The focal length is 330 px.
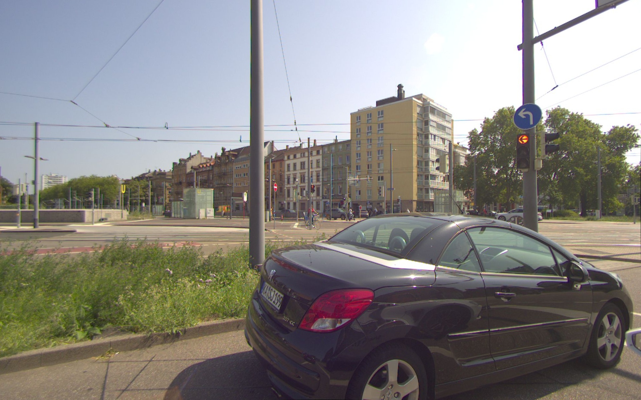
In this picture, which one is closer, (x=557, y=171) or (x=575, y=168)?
(x=575, y=168)

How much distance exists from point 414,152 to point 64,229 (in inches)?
2291

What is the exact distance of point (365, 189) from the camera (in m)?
72.5

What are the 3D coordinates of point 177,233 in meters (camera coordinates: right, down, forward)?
(-7.88, 1.65, 17.85)

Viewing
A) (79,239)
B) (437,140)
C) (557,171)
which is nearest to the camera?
(79,239)

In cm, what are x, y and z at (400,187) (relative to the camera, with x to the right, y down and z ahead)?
(1570, -298, 6638)

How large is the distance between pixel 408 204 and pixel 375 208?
666 centimetres

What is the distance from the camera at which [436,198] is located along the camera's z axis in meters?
49.5

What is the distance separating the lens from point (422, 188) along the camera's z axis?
6819 centimetres

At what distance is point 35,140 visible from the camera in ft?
75.4

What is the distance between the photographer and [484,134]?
202 feet

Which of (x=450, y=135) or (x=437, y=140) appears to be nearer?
(x=437, y=140)

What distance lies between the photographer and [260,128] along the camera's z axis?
6.08 meters

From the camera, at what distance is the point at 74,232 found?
61.0ft

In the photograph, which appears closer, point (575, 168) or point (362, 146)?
point (575, 168)

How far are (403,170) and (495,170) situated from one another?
812 inches

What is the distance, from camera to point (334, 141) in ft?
259

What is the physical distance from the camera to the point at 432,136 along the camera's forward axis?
229ft

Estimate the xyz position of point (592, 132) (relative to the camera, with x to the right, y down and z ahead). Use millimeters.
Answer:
(54005, -13524, 65762)

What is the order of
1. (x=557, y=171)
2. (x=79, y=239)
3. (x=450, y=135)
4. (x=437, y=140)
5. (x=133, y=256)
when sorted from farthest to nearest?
(x=450, y=135) → (x=437, y=140) → (x=557, y=171) → (x=79, y=239) → (x=133, y=256)

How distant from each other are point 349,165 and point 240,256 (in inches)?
2723

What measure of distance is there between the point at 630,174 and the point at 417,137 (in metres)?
37.9

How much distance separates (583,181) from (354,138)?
44.0m
